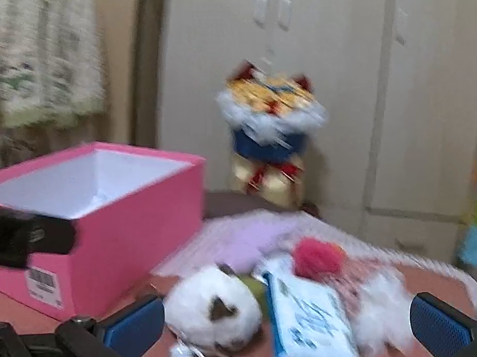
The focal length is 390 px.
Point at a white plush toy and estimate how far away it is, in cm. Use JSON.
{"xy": [213, 310], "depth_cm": 28.0}
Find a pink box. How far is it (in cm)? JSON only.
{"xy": [132, 201], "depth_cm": 35.6}
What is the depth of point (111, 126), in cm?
130.8
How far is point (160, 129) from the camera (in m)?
1.185
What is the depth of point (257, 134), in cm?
88.6
